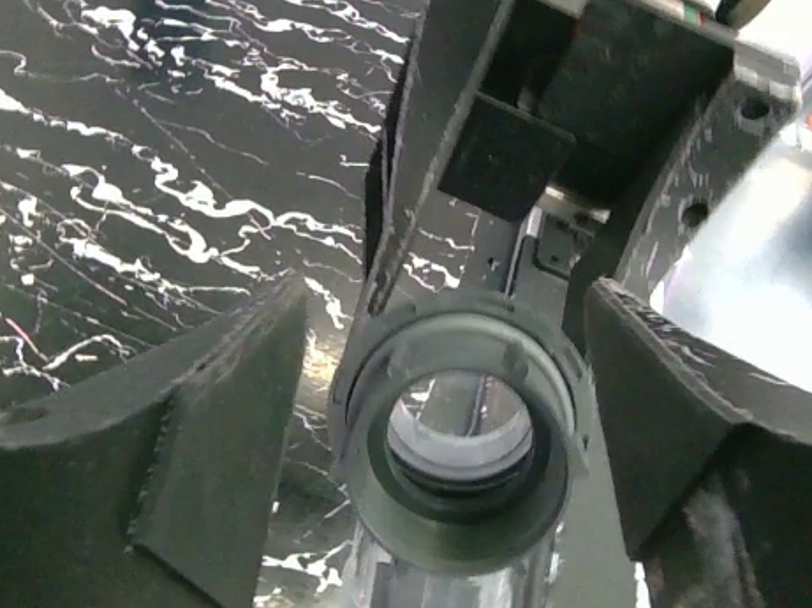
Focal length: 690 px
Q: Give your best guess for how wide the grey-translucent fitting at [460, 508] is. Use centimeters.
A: ~6.1 centimeters
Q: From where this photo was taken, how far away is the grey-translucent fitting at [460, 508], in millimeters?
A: ~177 millimeters
